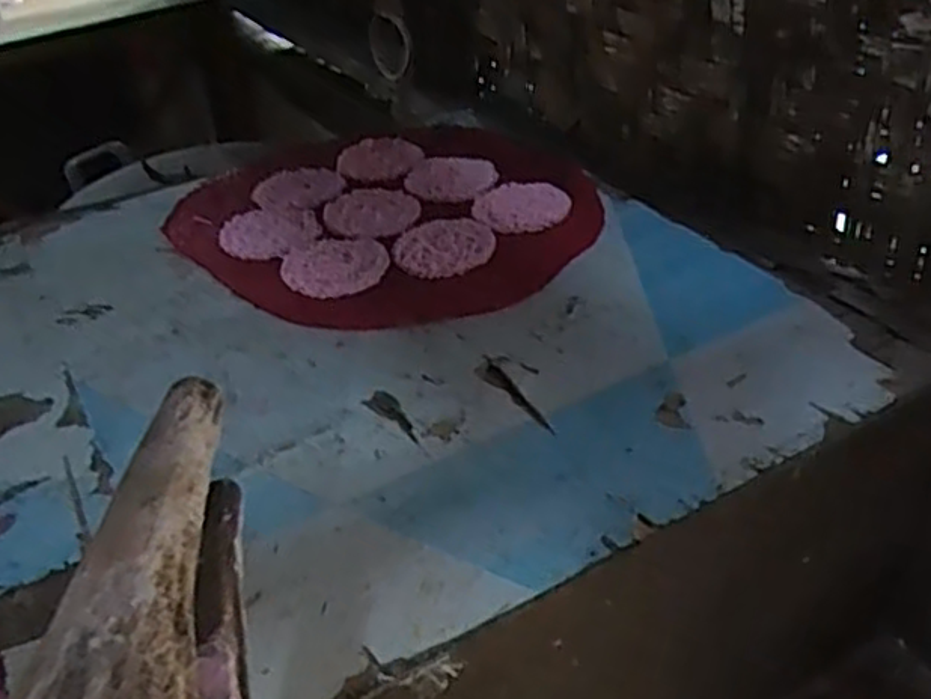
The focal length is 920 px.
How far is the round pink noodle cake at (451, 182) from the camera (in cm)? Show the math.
Opposite edges: (404, 179), (498, 179)
Actual span ≈ 8.3 cm
Span in pixels = 498 - 404 = 94 px
Distance = focal length × actual span / span in pixels = 920 × 8.3 / 94 = 81.2 cm
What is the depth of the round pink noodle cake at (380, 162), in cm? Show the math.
Opposite edges: (336, 162), (425, 156)
Actual span ≈ 8.3 cm
Span in pixels = √((425 - 336)² + (162 - 156)²) = 89 px
Distance = focal length × actual span / span in pixels = 920 × 8.3 / 89 = 85.8 cm
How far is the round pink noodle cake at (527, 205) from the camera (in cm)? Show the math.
Opposite edges: (471, 207), (572, 207)
Actual span ≈ 8.3 cm
Span in pixels = 572 - 471 = 101 px
Distance = focal length × actual span / span in pixels = 920 × 8.3 / 101 = 75.6 cm
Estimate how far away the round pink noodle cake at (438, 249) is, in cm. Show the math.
Opposite edges: (392, 254), (496, 242)
Actual span ≈ 8.1 cm
Span in pixels = √((496 - 392)² + (254 - 242)²) = 105 px
Distance = focal length × actual span / span in pixels = 920 × 8.1 / 105 = 71.0 cm
